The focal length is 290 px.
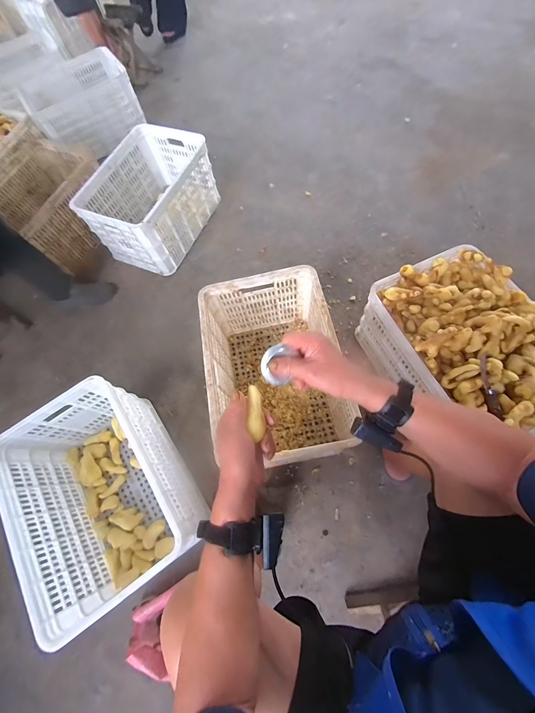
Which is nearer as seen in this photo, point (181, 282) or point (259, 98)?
point (181, 282)

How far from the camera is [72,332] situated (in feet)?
3.753

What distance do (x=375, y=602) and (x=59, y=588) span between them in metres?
0.756

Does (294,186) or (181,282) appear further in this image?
(294,186)

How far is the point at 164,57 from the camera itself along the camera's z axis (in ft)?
6.001

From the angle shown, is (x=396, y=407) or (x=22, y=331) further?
(x=22, y=331)

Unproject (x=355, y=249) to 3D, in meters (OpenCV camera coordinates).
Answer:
(0.370, -0.446, 1.205)

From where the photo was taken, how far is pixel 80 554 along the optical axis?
0.754 metres

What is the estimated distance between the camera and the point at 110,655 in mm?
752

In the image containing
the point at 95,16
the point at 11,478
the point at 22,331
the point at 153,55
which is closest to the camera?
the point at 11,478

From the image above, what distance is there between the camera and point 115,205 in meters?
1.177

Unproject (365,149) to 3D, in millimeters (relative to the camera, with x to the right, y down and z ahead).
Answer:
(467, -989, 1377)

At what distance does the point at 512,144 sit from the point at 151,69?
6.865ft

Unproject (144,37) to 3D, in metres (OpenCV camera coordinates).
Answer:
(-0.743, -1.930, 1.746)

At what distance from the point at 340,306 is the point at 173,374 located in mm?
677

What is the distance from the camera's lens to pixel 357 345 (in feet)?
3.414

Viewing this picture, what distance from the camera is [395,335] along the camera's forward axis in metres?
0.790

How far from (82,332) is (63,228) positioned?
16.18 inches

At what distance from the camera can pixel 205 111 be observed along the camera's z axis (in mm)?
1578

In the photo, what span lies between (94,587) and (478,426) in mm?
931

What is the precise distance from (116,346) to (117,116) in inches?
45.46

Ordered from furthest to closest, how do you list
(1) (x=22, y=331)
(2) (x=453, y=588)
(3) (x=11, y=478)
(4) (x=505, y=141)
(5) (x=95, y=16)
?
(5) (x=95, y=16) → (4) (x=505, y=141) → (1) (x=22, y=331) → (3) (x=11, y=478) → (2) (x=453, y=588)

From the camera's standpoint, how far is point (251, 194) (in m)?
1.353
